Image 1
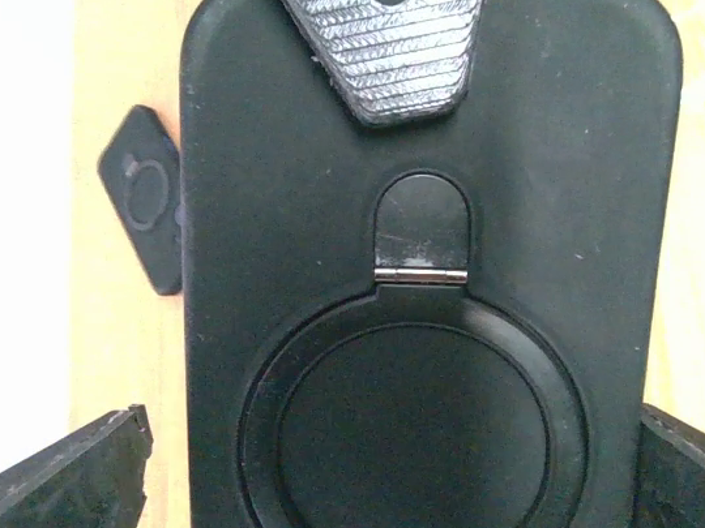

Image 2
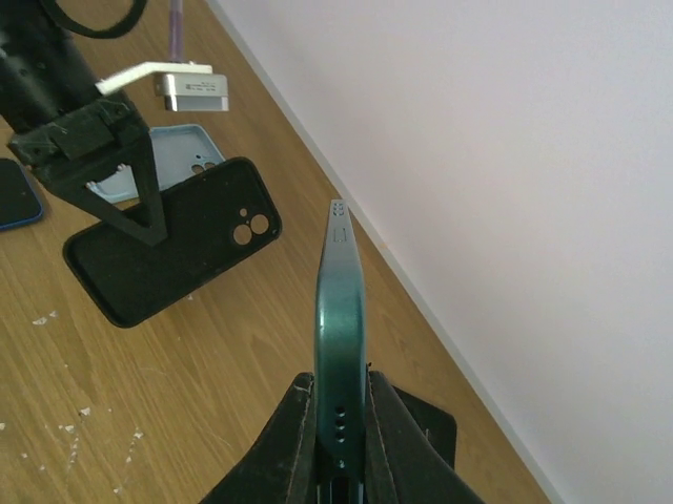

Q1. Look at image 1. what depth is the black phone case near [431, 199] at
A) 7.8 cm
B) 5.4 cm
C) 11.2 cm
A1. A

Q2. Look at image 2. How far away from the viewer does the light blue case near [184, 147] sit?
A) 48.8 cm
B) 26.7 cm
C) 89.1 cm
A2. A

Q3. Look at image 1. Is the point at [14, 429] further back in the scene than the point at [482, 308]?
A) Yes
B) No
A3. A

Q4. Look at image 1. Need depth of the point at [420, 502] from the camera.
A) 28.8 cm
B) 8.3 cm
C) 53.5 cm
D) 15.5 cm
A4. B

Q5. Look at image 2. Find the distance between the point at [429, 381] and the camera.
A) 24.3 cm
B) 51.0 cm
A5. B

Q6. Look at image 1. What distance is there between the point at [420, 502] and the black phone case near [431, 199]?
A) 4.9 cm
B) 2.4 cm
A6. A

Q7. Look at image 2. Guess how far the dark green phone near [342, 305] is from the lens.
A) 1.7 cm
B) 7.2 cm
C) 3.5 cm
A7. B

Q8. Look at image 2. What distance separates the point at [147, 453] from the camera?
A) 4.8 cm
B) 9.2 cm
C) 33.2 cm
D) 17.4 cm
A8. C

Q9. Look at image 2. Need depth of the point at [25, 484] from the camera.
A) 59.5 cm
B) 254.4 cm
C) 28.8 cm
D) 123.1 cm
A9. C

